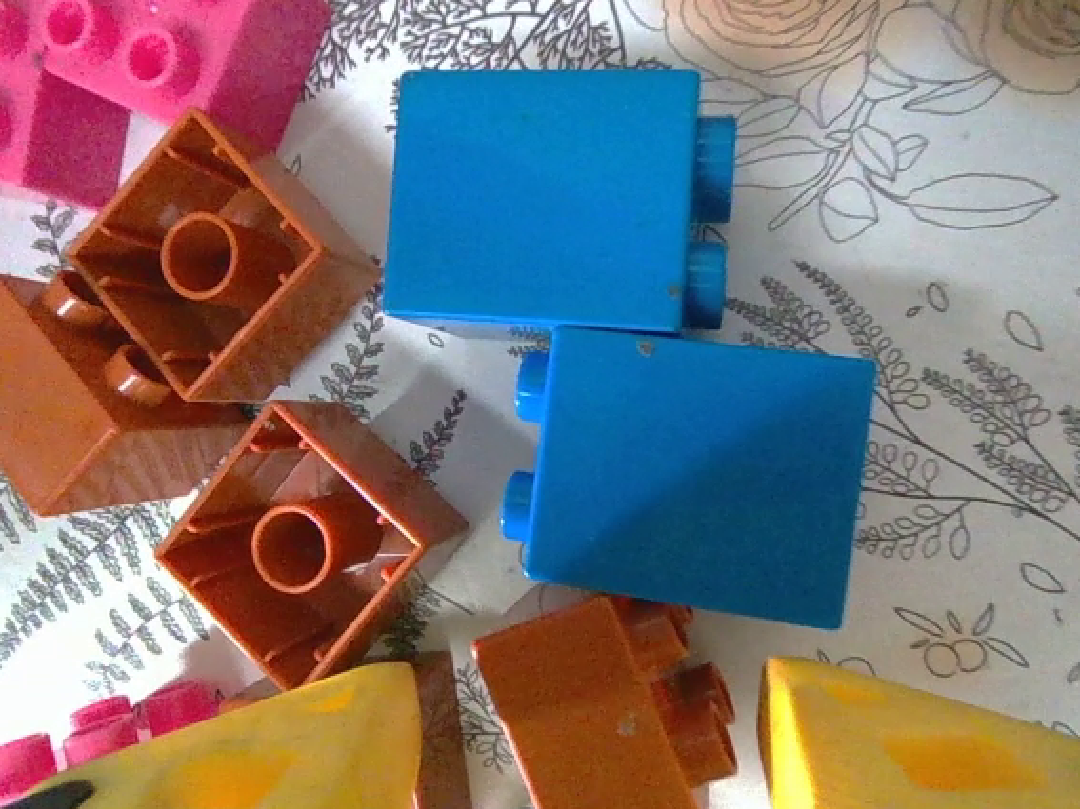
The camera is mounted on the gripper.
Q: For a 3 inches opening, is the blue plastic brick at (696, 482) narrow enough?
[A] No [B] Yes
A: B
Q: How far does the camera sit from the blue plastic brick at (696, 482)?
[A] 3.5 inches [B] 1.7 inches
A: A
Q: Checking: how far is the small orange-brown plastic brick at (218, 261) from my camera right now?
[A] 4.6 inches [B] 3.1 inches [C] 7.0 inches [D] 2.1 inches
A: A
